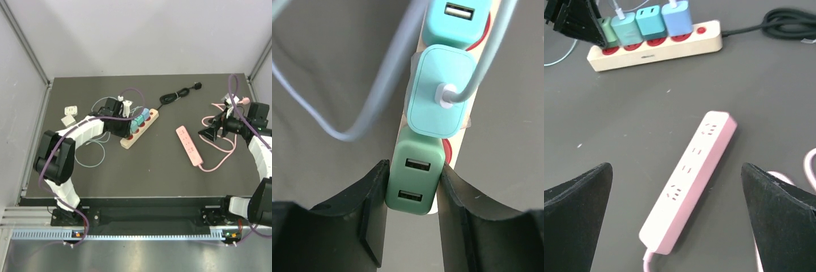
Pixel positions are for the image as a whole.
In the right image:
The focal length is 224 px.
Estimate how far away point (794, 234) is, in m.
0.08
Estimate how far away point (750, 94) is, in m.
0.35
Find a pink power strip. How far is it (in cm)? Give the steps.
Pixel: (690, 177)
Opposite edges: (643, 262), (727, 113)
Size in pixels = √((727 − 643)² + (262 − 113)²) = 171 px
Actual size ≈ 22.3 cm
Depth = focal length × actual size / size in pixels = 224 × 22.3 / 171 = 29.2 cm
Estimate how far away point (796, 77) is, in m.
0.34
